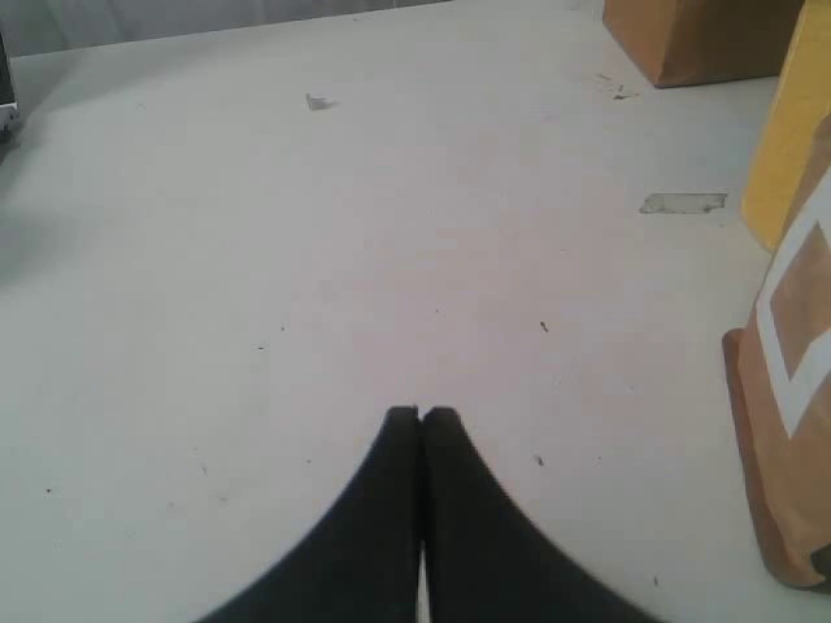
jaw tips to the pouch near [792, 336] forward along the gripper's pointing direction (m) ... 0.11
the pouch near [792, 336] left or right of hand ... right
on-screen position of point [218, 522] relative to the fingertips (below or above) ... below
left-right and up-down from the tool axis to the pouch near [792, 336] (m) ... 0.13 to the right, 0.03 down
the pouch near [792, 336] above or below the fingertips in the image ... above
